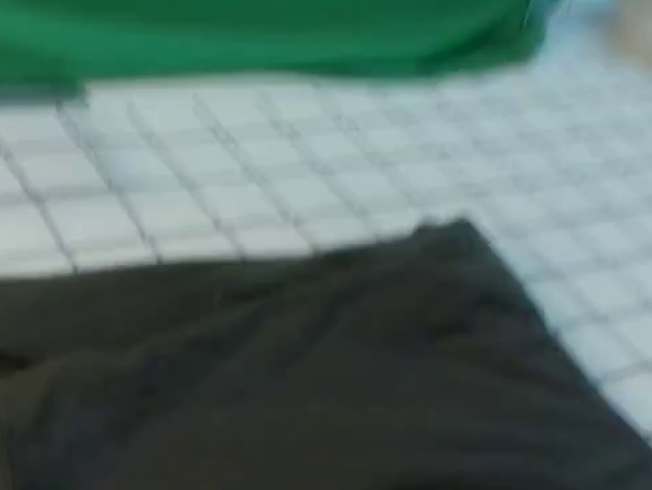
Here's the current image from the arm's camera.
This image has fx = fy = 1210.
For pixel (10,139) versus pixel (163,444), the deeper object is pixel (10,139).
Compared with pixel (385,439), pixel (351,115) is farther from the lens by 255 millimetres.
The range from the camera to pixel (606,417) is 578 millimetres.
In this image, the depth of pixel (225,216) is roughly 647 millimetres.
The actual distance between pixel (10,139) and pixel (163,444) is close to 242 millimetres.
Along the camera's viewing axis, pixel (402,458) is 510 millimetres out.
The distance separating pixel (402,458) and pixel (606,417) is roughly 121 millimetres.
